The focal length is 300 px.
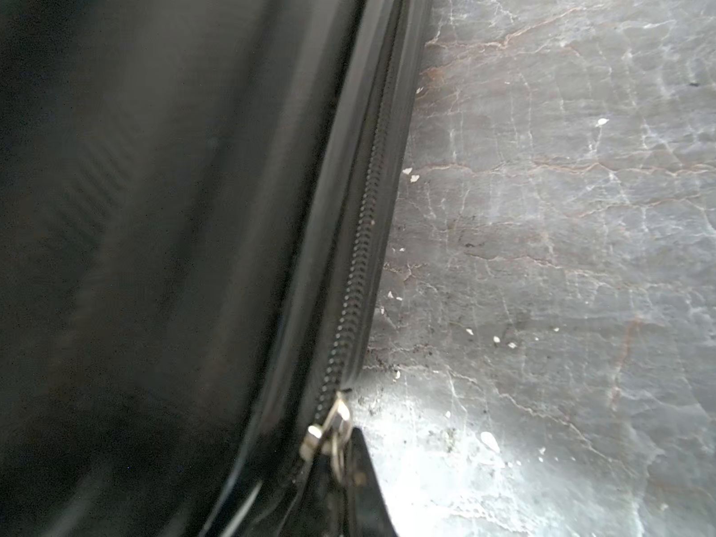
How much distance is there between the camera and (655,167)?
164 millimetres

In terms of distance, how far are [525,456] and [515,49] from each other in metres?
0.229

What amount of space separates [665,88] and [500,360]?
6.68 inches

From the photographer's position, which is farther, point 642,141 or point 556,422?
point 642,141

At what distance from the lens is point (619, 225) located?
0.528ft

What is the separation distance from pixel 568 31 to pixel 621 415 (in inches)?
8.37

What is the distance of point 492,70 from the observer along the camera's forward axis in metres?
0.204

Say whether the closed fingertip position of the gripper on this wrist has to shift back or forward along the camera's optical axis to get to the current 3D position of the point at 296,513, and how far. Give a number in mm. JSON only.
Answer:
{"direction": "back", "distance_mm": 34}

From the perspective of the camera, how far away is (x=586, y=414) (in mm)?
144

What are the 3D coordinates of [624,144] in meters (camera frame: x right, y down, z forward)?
(0.147, -0.064, 0.171)

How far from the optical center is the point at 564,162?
0.579ft

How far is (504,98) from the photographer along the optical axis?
7.74 inches

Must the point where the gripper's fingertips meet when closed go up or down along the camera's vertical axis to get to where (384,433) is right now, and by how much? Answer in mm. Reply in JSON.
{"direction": "down", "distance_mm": 33}

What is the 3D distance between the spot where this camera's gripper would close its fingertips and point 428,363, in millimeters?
83

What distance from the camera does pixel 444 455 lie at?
154 millimetres

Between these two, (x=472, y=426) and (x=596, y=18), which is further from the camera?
(x=596, y=18)

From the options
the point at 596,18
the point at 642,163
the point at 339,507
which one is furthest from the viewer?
the point at 596,18

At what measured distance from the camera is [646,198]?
16.1 centimetres

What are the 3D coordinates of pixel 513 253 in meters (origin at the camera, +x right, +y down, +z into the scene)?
(0.087, -0.008, 0.171)

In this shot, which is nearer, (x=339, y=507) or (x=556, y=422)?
(x=339, y=507)

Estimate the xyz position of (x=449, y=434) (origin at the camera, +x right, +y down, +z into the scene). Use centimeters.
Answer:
(4.6, 8.0, 15.6)

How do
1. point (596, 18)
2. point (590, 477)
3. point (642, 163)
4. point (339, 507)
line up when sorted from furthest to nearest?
point (596, 18) → point (642, 163) → point (590, 477) → point (339, 507)

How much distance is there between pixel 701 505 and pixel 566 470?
4.7 cm

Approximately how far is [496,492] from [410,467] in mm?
41

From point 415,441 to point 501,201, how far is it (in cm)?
13.5

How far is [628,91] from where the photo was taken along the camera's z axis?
178mm

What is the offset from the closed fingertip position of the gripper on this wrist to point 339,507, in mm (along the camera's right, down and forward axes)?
(-2, -1, -28)
